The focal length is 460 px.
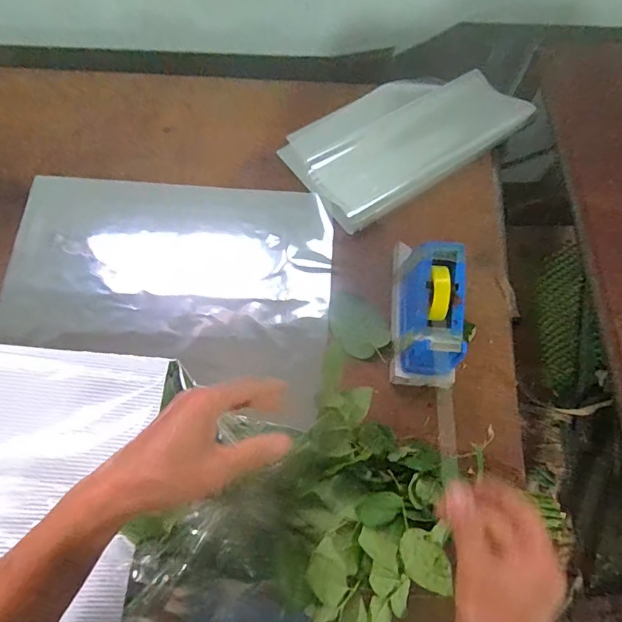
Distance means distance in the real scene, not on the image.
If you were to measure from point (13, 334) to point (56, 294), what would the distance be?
7.0cm

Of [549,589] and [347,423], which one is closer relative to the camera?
[549,589]

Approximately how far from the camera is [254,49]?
0.837 meters

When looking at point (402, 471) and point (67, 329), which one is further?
point (67, 329)

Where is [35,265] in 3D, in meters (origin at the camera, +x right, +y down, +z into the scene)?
(-0.356, -0.058, 0.597)

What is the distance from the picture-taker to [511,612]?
0.305 meters

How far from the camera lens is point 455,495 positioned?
350mm

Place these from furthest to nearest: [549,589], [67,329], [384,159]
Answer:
1. [384,159]
2. [67,329]
3. [549,589]

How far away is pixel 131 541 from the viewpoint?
37.8 cm

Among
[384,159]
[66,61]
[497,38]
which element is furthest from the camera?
[66,61]

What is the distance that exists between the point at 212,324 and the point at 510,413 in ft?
1.217

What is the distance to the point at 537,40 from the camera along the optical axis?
0.744 metres

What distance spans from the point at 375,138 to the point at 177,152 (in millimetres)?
297

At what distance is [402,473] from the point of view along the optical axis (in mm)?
454

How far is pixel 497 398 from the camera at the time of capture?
540mm

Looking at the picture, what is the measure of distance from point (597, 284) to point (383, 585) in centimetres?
41.5

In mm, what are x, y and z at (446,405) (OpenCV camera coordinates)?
(158, 111, 538)

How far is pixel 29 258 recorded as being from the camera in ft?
1.959

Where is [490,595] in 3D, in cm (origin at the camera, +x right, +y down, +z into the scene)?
(12.1, 19.3, 31.2)

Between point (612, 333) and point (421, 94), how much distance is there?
16.46 inches

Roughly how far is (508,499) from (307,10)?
79.6 centimetres

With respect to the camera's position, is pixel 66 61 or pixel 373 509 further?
pixel 66 61

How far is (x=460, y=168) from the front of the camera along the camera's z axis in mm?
647
